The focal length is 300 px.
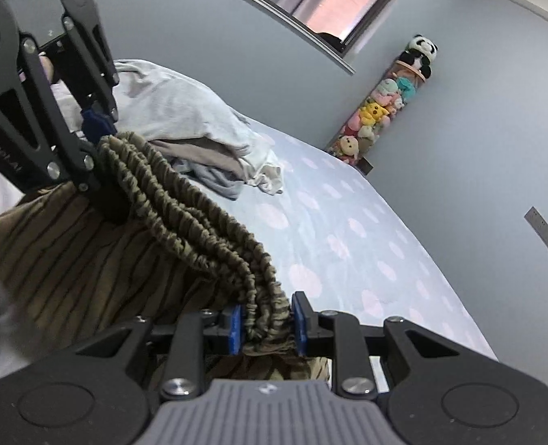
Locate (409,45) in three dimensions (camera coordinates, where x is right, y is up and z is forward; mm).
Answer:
(1020, 1336, 1848)

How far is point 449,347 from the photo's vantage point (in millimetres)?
68

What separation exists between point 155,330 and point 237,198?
478 mm

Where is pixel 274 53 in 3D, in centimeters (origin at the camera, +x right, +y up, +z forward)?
(0.1, 99.0, 159.3)

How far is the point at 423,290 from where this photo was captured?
79.2cm

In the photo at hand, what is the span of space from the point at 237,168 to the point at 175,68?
1206mm

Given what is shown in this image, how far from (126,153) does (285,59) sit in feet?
5.861

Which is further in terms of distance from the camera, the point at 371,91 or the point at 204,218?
the point at 371,91

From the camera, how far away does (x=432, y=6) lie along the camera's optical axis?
166.9 centimetres

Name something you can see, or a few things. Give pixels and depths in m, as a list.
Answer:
- bed (356, 237): 0.757 m
- gathered elastic waistband (193, 217): 0.128 m

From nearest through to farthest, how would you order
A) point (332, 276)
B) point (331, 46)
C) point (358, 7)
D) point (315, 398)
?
point (315, 398)
point (332, 276)
point (331, 46)
point (358, 7)

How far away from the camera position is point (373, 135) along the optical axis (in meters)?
2.095

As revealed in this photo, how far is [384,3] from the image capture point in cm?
164.4

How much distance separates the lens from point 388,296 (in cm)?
63.4

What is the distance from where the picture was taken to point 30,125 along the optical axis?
78 millimetres

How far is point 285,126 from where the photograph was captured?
6.594 feet

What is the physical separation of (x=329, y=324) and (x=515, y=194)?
1.964m

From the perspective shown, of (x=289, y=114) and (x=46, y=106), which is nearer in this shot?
(x=46, y=106)
